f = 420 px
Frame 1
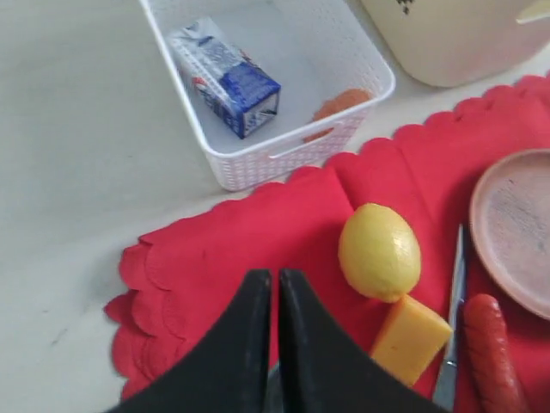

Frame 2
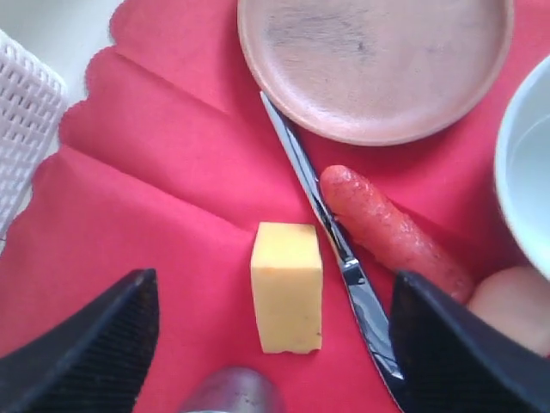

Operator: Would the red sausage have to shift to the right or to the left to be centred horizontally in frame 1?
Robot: left
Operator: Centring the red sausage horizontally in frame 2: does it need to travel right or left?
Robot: left
